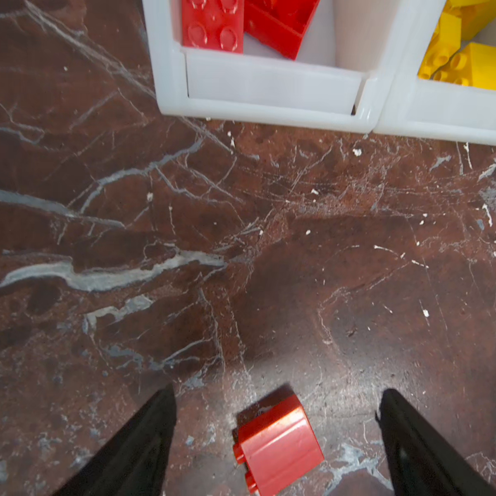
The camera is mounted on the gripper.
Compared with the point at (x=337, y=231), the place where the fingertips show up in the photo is lower.
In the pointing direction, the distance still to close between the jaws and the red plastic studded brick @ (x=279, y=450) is 2.7 cm.
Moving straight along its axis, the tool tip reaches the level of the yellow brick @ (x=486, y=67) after 14.5 cm.
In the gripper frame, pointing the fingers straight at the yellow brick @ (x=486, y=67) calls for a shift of 13.7 cm right and 10.3 cm up.
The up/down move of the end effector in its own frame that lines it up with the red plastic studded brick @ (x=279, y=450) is 7.2 cm down.
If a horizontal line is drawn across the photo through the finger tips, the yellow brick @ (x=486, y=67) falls above it.
